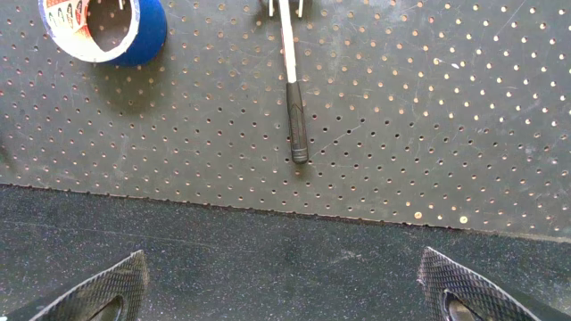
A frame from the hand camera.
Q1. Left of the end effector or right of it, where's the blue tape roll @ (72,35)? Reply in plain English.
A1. Aligning the TCP with the blue tape roll @ (72,35) requires a shift to the left.

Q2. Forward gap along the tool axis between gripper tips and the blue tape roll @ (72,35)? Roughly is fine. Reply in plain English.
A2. To be level with the blue tape roll @ (72,35), the gripper must still advance 9 inches.

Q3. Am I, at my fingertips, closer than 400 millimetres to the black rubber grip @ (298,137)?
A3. Yes

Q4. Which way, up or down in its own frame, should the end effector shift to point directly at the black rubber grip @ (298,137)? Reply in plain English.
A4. To aim directly at the black rubber grip @ (298,137), the end effector must shift, in its own frame, down.

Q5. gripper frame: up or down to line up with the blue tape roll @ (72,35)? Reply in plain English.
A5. For pointing at the blue tape roll @ (72,35), the required vertical shift in the gripper frame is up.

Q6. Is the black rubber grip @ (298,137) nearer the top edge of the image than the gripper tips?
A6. Yes.

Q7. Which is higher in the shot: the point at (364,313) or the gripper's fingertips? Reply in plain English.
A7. In the shot, the gripper's fingertips appear higher than the point at (364,313).

